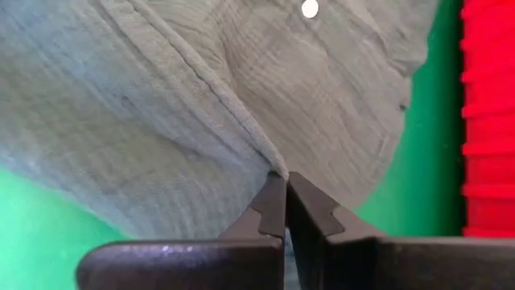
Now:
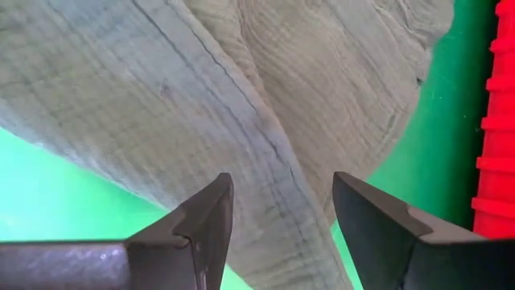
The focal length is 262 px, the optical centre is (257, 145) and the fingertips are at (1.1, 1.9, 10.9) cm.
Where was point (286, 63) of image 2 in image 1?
[273, 83]
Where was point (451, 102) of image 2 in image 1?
[432, 131]
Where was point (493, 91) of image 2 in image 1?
[470, 118]
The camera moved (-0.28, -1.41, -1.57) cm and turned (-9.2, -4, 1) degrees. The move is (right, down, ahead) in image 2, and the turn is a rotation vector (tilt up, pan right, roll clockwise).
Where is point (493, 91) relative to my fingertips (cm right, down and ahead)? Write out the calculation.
Same point in image 1: (470, 118)
Lens distortion: small
Without the rotation = (470, 118) rotated by (9.2, 4, -1) degrees = (509, 67)
Shift in y = 67 - 91 = -24 px
Pixels from centre = 67 - 145 = -78 px
Depth = (focal length · move down - pixels from centre · move ahead) / shift = (262 · (-1.41) - (-78) · (-1.57)) / (-24) = (-369.42 - 122.46) / (-24) = -491.88 / (-24) = 20.5 cm
Right of the camera ≈ 18.7 cm
Down from the camera ≈ -4.3 cm
From the fingertips = (right, down, depth) - fingertips = (18.7, -4.3, 20.5) - (1.1, 1.9, 10.9) = (17.6, -6.2, 9.6) cm
Is that point where the fingertips would close? no
